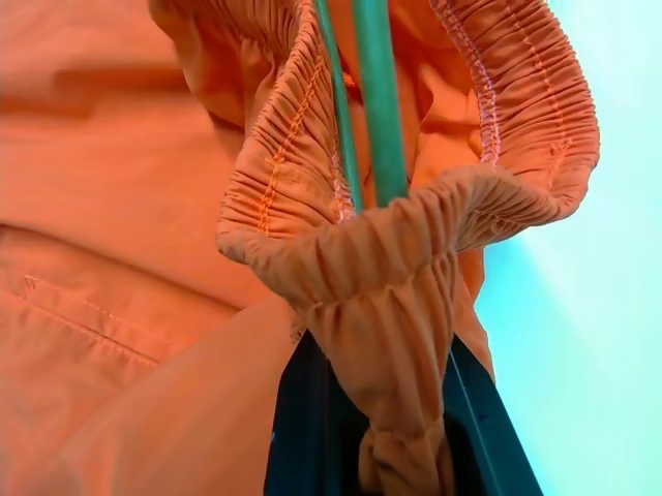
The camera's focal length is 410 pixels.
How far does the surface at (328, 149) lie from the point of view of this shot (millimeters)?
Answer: About 88 mm
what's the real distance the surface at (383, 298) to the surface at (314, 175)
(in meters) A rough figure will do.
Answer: About 0.04 m
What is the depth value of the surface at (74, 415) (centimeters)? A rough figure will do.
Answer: About 13 cm
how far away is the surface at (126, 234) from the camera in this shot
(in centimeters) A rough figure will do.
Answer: About 14 cm
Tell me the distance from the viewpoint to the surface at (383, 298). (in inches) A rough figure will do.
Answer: About 2 in
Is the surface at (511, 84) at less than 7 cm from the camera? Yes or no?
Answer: No
